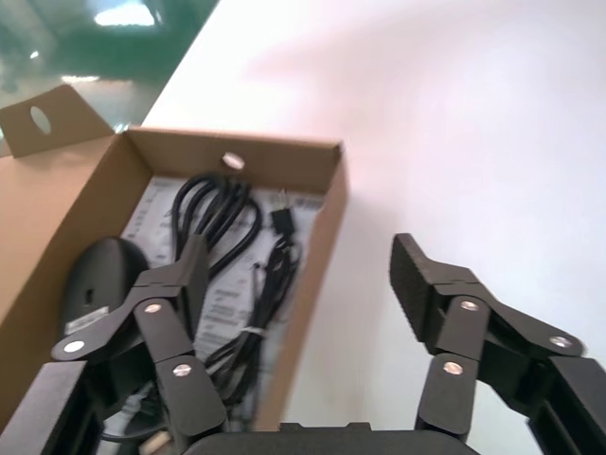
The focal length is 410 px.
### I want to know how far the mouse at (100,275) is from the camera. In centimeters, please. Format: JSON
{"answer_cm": 26.7}

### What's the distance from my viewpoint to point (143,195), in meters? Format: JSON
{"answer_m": 0.354}

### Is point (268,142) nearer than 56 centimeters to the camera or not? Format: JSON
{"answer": true}

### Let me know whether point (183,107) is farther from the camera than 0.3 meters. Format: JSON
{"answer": true}

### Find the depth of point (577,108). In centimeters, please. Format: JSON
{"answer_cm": 32.3}

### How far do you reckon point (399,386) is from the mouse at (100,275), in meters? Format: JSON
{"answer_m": 0.201}

